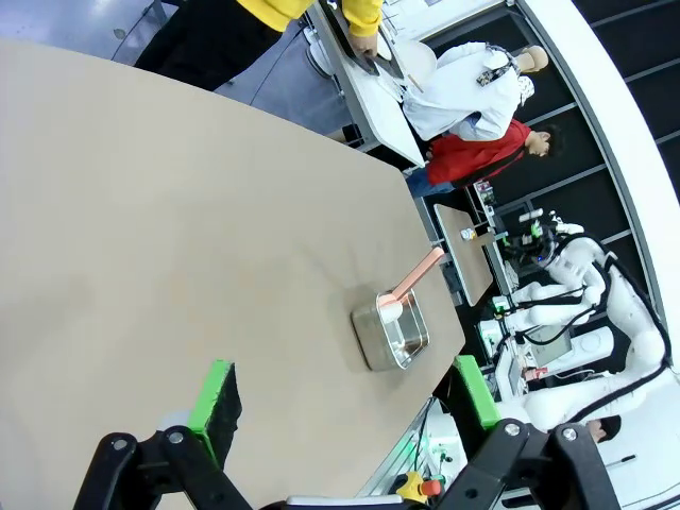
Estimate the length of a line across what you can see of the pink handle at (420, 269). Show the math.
True size: about 11.0 cm
Edge pixels: (394, 297), (441, 249)
Size in pixels = sqrt((441 - 394)^2 + (297 - 249)^2) = 67 px
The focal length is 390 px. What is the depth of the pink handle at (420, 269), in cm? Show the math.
Distance = focal length * true size / size in pixels = 390 * 11.0 / 67 = 64.0 cm
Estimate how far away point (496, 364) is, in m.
2.03
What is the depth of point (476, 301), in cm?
212.9
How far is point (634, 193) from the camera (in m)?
3.06
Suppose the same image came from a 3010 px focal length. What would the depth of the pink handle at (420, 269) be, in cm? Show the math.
Distance = focal length * true size / size in pixels = 3010 * 11.0 / 67 = 494.2 cm
